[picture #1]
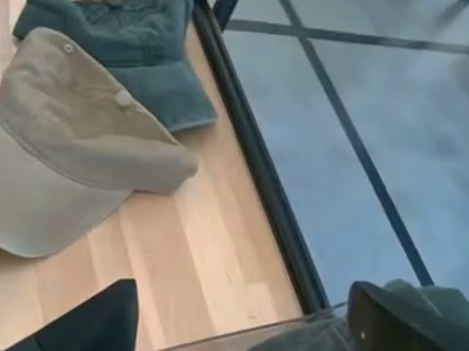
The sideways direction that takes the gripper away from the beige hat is right.
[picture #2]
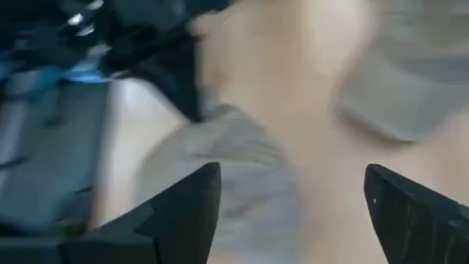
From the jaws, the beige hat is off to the right as seen in the photo.
